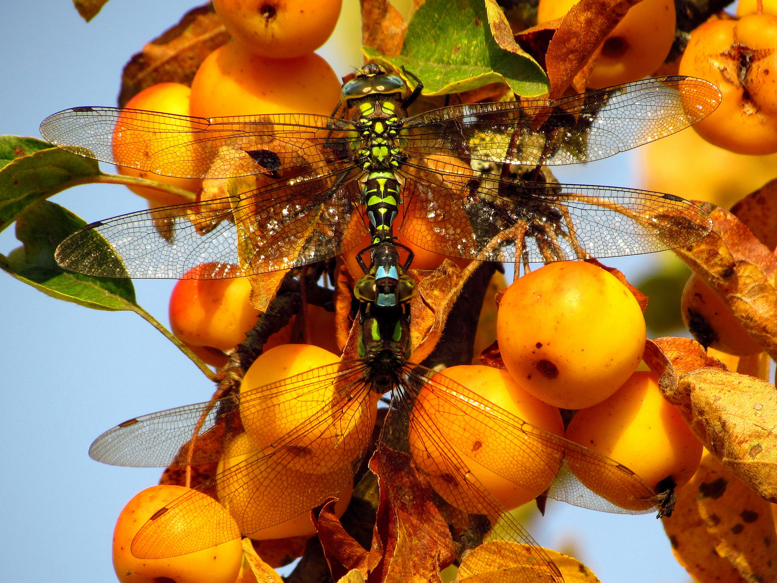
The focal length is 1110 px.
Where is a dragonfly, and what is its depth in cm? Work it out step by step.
Pixel: (385, 180)
Opposite edges: (59, 245), (716, 106)
Apparent size = √((716 − 59)² + (245 − 106)²) = 672 px
True size ≈ 10.2 cm
Distance = focal length × true size / apparent size = 1110 × 10.2 / 672 = 16.8 cm
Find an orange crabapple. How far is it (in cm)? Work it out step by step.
Pixel: (570, 333)
Opposite edges: (504, 294), (635, 370)
Apparent size = √((635 − 504)² + (370 − 294)²) = 151 px
True size ≈ 2.0 cm
Distance = focal length × true size / apparent size = 1110 × 2.0 / 151 = 14.7 cm
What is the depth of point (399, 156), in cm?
18.1
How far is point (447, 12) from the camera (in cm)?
16.7
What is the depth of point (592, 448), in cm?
15.0
